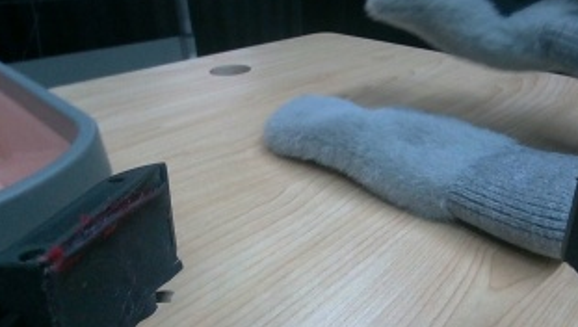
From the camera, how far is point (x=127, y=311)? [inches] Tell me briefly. Relative to the camera, point (x=127, y=311) sits at a depth of 2.9 inches.
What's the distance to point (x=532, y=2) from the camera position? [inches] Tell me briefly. From the viewpoint of this photo, point (x=532, y=2) is 9.4 inches away.
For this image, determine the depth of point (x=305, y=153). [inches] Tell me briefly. Relative to the camera, point (x=305, y=153) sits at a depth of 10.7 inches.
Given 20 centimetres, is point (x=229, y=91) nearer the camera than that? no
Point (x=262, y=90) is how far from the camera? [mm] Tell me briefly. The distance from the camera to point (x=262, y=90) is 430 millimetres.
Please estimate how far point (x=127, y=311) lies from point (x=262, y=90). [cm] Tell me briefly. Between point (x=127, y=311) and point (x=262, y=90), the distance is 37.0 centimetres.
